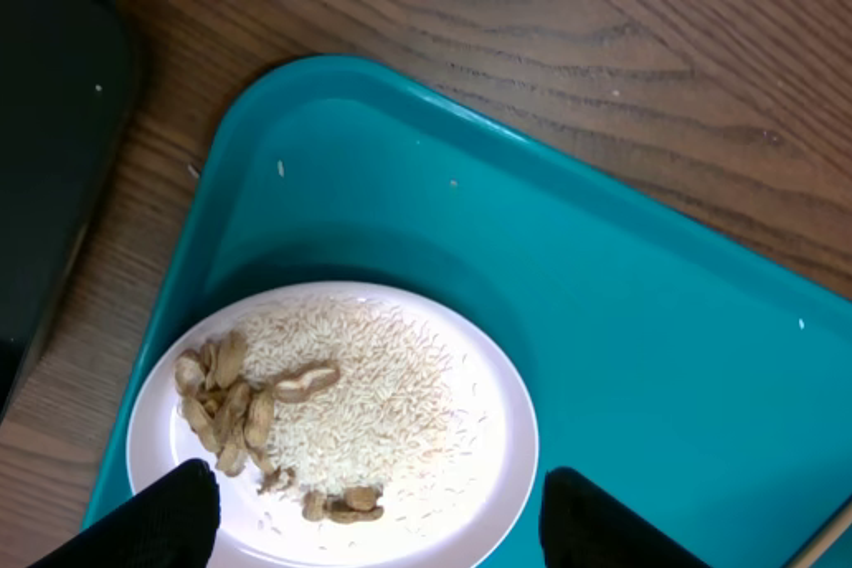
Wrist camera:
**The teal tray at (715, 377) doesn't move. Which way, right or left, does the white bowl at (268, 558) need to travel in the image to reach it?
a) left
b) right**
b

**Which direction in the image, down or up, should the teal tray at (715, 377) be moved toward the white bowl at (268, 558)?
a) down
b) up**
a

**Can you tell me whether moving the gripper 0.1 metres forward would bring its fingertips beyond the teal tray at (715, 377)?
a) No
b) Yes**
a

